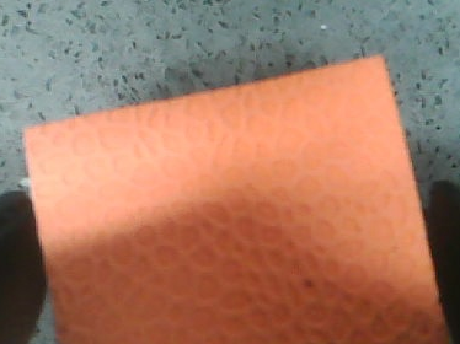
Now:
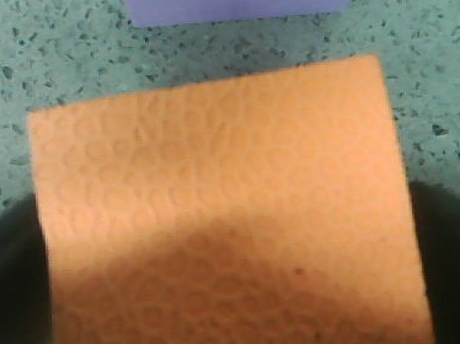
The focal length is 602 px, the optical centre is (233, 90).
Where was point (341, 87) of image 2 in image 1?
moved
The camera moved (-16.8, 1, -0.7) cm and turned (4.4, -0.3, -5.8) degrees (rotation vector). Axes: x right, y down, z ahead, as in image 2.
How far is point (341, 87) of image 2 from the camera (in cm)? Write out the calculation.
Match in image 1: it moved, so can't triangulate
Depth ≈ 9.3 cm
